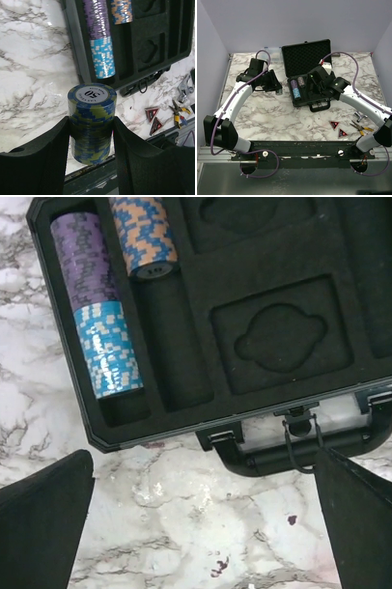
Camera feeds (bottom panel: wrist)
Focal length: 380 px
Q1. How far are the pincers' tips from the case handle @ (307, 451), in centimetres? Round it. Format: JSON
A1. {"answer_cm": 18}

